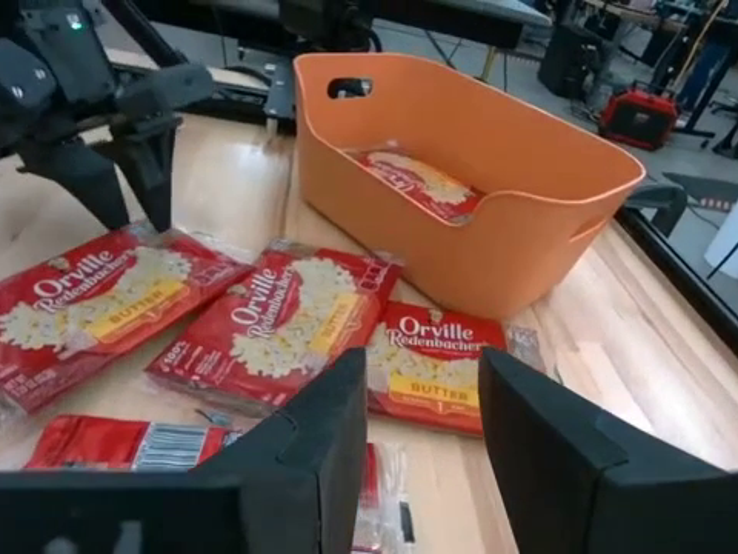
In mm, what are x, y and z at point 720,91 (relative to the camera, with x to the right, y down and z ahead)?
(2947, -1554, 4057)

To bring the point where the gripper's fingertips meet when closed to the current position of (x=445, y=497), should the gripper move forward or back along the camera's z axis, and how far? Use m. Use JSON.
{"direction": "forward", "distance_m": 0.152}

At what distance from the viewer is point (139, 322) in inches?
11.44

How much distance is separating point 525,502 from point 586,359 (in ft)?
1.071

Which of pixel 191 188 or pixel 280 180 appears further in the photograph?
pixel 280 180

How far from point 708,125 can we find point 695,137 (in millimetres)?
122

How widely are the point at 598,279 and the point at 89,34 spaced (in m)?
0.450

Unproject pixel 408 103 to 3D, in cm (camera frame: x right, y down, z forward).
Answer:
(4.3, -18.7, 53.6)

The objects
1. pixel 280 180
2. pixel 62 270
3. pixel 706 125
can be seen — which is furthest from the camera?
pixel 706 125

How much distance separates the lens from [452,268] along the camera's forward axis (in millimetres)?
361

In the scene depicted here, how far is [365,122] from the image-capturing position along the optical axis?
528 millimetres

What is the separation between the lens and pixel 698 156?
3686 mm

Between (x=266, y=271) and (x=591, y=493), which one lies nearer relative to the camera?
(x=591, y=493)

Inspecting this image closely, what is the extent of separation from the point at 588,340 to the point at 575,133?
0.184 m

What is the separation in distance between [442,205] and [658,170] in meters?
3.419

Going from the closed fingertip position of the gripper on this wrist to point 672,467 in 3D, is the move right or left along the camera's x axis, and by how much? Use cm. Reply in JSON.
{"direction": "right", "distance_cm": 2.3}

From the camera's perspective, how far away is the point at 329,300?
13.25 inches

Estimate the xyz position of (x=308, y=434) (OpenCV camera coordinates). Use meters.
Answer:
(-0.008, 0.021, 0.067)

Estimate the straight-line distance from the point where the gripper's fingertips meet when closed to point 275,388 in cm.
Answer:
17.8

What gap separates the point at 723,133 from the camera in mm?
3927

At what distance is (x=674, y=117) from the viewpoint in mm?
3349

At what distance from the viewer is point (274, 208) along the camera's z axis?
0.455 metres

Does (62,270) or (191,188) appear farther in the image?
(191,188)

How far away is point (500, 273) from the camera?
34.8 centimetres

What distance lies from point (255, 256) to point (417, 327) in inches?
5.53

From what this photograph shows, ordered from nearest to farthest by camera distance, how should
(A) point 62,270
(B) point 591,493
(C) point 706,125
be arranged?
(B) point 591,493
(A) point 62,270
(C) point 706,125

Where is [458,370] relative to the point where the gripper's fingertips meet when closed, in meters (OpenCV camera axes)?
(0.044, 0.040, 0.209)
